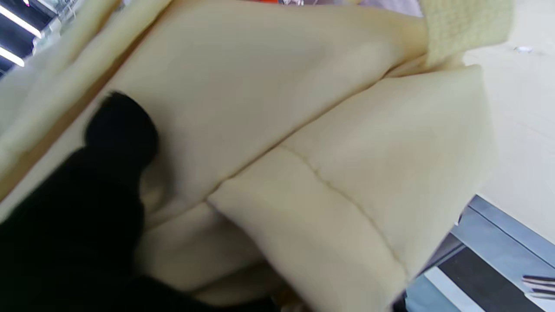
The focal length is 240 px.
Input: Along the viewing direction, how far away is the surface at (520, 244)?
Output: Approximately 0.379m
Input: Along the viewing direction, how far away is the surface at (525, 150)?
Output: Approximately 0.255m
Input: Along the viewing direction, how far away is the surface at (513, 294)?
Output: Approximately 0.367m
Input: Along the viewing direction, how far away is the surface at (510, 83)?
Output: Approximately 0.208m
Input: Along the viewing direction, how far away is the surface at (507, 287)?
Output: Approximately 0.372m
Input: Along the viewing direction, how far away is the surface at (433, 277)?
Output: Approximately 0.417m
